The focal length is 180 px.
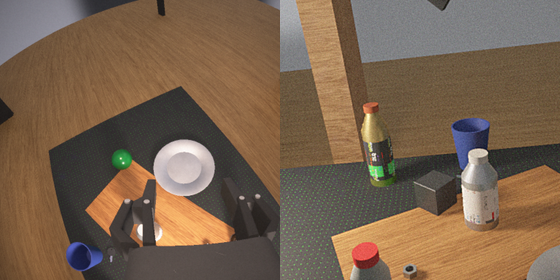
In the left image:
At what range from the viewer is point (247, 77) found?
154.8 centimetres

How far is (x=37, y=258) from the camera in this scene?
104.8cm

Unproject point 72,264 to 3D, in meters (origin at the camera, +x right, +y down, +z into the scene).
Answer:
(-0.192, 0.332, 0.388)

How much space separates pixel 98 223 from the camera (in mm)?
522

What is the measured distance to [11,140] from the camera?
1757 mm

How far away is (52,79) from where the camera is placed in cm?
218.6

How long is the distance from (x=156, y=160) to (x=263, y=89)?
4.996 feet

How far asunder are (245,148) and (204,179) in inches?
34.80

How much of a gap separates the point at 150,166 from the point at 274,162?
3.489ft

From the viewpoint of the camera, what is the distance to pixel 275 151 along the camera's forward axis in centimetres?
110.2

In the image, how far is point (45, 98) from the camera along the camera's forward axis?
198.3cm

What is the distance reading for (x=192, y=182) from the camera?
525 millimetres

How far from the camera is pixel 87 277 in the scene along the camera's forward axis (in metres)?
0.434

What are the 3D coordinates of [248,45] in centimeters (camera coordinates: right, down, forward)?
(140.2, -126.2, 184.9)

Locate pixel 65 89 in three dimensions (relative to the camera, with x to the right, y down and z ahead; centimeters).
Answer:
(-89.5, -58.6, 198.3)
